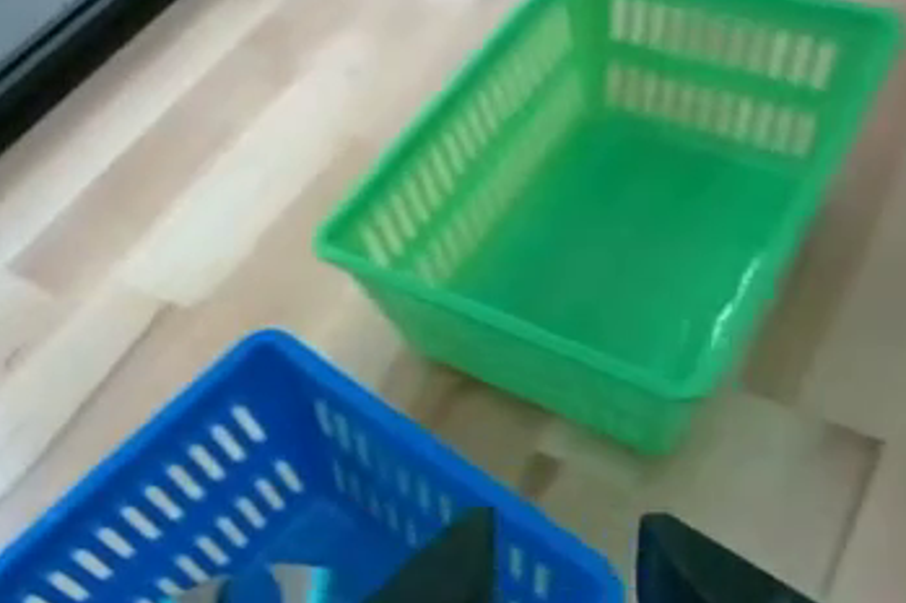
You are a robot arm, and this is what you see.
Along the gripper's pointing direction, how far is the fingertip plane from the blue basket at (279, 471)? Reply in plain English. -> The fingertips would draw even with the blue basket at (279, 471) after a forward move of 112 millimeters.
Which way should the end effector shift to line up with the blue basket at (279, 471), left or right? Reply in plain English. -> The blue basket at (279, 471) is positioned to the gripper's left.
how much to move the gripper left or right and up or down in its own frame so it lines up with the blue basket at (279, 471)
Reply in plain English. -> The in-plane displacement from the gripper axis to the blue basket at (279, 471) amounts to 68 millimeters left and 41 millimeters down.
